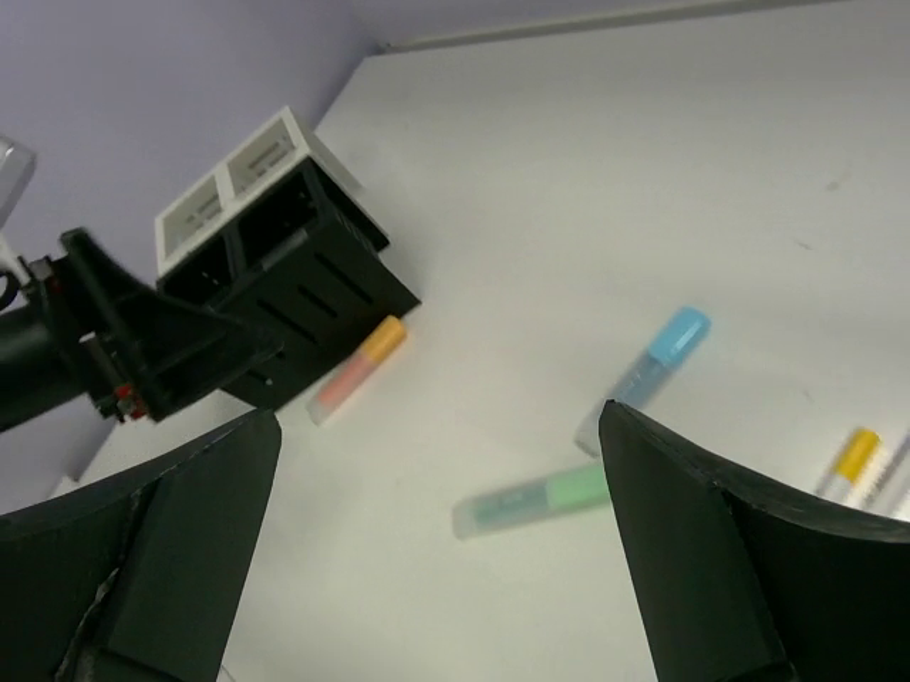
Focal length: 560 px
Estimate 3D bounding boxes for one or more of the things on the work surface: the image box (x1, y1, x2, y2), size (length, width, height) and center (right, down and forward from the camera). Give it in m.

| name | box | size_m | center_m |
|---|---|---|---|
| orange capped tube | [307, 315, 407, 425] | [0.119, 0.021, 0.017] | [-0.089, 0.027, 0.506] |

